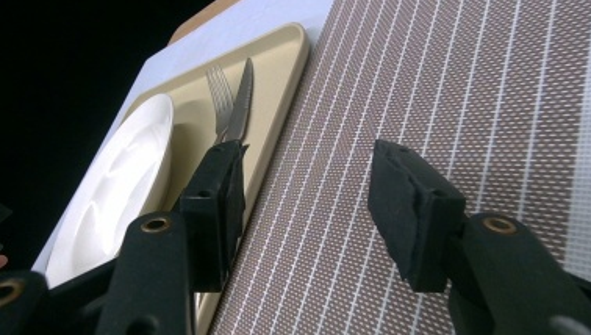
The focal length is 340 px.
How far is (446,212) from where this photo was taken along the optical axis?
0.070 meters

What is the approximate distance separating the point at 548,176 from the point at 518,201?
0.012m

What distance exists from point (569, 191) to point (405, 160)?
61 mm

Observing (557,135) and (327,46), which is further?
(327,46)

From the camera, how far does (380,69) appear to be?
0.188 m

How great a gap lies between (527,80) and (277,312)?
142 millimetres

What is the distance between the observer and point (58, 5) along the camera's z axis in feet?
2.939

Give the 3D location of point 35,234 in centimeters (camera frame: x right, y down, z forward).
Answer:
(-73.0, 18.7, 91.9)

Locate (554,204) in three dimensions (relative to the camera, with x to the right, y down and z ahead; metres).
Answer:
(0.080, 0.011, 0.109)

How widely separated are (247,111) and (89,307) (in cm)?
21.2

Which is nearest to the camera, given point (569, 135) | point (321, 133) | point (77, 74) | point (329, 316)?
point (569, 135)

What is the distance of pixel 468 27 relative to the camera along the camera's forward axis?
0.527ft

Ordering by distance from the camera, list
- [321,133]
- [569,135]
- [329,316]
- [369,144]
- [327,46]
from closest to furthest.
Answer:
[569,135] < [329,316] < [369,144] < [321,133] < [327,46]

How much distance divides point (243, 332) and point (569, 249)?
0.136m

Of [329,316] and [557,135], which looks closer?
[557,135]

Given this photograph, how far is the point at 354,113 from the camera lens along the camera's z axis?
18.6cm

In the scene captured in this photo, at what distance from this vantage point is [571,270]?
0.326ft

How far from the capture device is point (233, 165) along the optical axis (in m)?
0.091

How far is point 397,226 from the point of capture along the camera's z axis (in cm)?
8.4

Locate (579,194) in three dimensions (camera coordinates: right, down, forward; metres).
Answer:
(0.085, 0.008, 0.106)

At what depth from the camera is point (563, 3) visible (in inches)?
5.32

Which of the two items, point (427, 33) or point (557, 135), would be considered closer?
point (557, 135)

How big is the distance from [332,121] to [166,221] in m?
0.138
